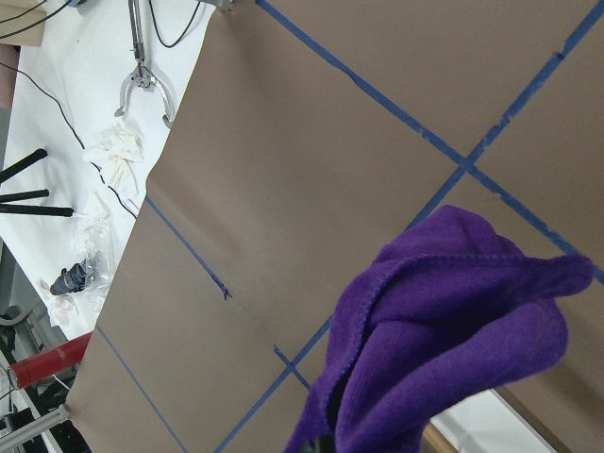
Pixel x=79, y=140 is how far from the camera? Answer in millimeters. About 1063 mm.
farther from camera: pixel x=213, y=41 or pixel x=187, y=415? Pixel x=187, y=415.
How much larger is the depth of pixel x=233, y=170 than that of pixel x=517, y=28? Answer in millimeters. About 249 mm.
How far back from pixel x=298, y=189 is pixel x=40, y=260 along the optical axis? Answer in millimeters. About 745 mm.
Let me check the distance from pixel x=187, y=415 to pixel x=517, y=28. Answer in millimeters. About 852 mm.
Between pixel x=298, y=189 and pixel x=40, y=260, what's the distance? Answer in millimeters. About 1105 mm.
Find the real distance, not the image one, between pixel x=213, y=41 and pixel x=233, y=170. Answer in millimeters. About 184 mm.
